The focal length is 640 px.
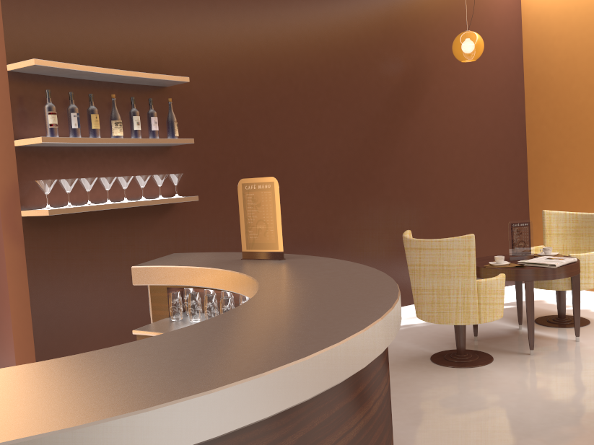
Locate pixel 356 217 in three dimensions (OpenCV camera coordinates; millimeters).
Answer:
(574, -49, 6203)

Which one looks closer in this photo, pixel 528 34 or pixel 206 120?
pixel 206 120

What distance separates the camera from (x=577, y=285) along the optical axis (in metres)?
5.21

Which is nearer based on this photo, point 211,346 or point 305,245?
point 211,346

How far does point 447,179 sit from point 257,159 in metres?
2.35

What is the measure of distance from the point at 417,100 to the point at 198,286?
4.16m

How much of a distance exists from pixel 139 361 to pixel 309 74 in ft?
15.3

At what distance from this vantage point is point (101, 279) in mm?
4351

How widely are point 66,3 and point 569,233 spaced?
15.7 ft

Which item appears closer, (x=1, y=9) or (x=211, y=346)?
(x=211, y=346)

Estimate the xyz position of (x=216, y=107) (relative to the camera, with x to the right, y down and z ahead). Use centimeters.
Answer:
(-65, -93, 518)

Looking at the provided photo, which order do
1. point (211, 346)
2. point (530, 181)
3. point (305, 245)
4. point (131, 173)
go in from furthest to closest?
point (530, 181) > point (305, 245) > point (131, 173) > point (211, 346)

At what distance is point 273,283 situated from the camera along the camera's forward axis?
2.48m

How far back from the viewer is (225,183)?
17.2 ft

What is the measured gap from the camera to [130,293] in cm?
455

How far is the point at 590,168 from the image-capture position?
21.6 feet

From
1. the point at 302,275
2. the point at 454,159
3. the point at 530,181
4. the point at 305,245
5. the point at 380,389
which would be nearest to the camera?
the point at 380,389

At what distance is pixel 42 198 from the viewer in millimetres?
3980

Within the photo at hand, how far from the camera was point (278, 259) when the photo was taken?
3192mm

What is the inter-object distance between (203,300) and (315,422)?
1763mm

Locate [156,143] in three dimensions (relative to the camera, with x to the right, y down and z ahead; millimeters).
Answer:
(-984, -550, 4473)

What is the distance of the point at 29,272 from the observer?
12.8 ft

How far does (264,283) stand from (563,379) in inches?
111
